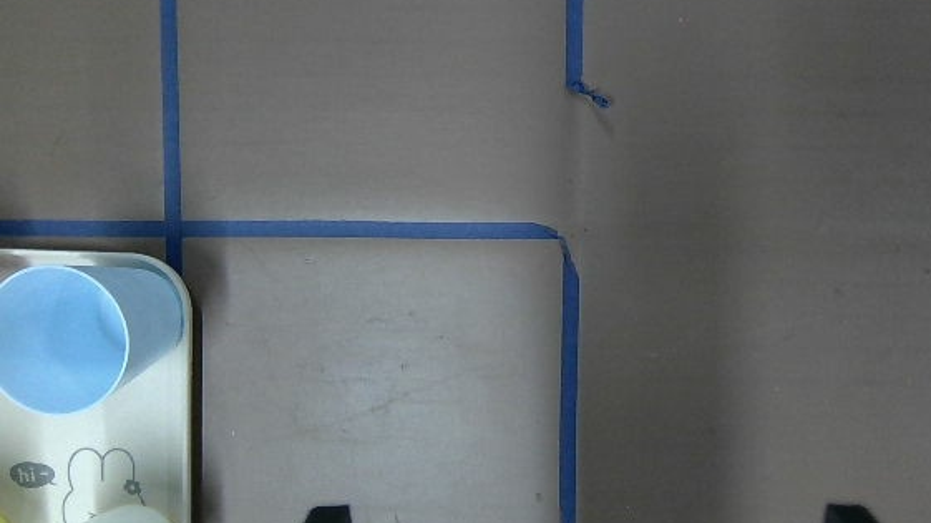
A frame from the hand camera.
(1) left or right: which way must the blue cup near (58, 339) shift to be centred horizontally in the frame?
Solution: Right
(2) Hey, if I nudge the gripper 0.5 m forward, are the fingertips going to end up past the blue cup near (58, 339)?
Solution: Yes
